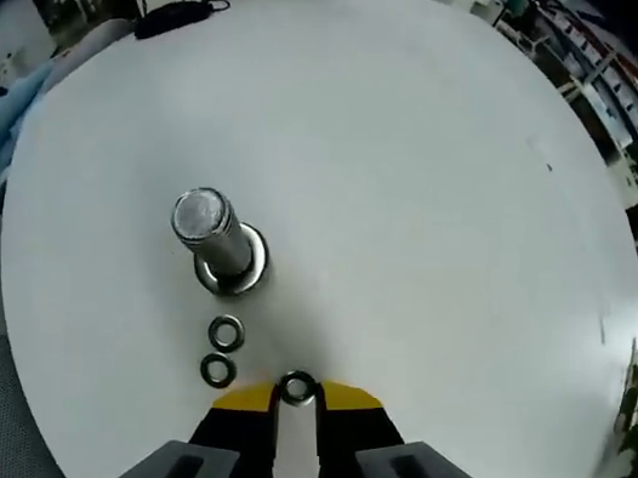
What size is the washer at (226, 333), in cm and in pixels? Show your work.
Real size ~ 1.9 cm
Endpoints: (226, 314), (226, 352)
Size in pixels = 352 - 314 = 38 px
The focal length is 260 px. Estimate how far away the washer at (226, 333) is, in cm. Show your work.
Distance from the camera = focal length * real size / size in pixels = 260 * 1.9 / 38 = 13.0 cm
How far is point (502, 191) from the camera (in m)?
0.150
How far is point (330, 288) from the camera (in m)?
0.130
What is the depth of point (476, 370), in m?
0.121
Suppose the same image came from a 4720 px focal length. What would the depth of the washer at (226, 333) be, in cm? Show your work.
Distance from the camera = focal length * real size / size in pixels = 4720 * 1.9 / 38 = 236.0 cm
